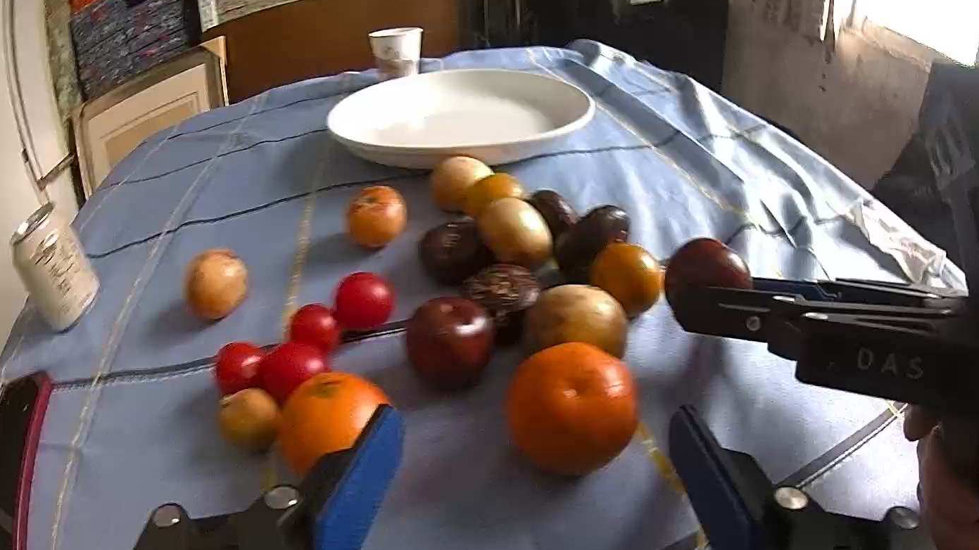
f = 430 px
If the wrist camera were rolled a half turn about its viewing axis before the shot, which side of the orange at pixel x=570, y=401 would the paper cup at pixel x=394, y=45 appear on, left or right?
Right
Suppose the orange at pixel x=570, y=401 gets towed away from the paper cup at pixel x=394, y=45. Which side of the orange at pixel x=570, y=401 is at the front, left or right?
Right
Suppose someone stood far beyond both objects, looking straight back toward the camera. Which would be farther from them, the paper cup at pixel x=394, y=45 or the orange at pixel x=570, y=401?
The orange
Which would a tape measure from the camera show a smaller reading for, the paper cup at pixel x=394, y=45 or the orange at pixel x=570, y=401?
The orange
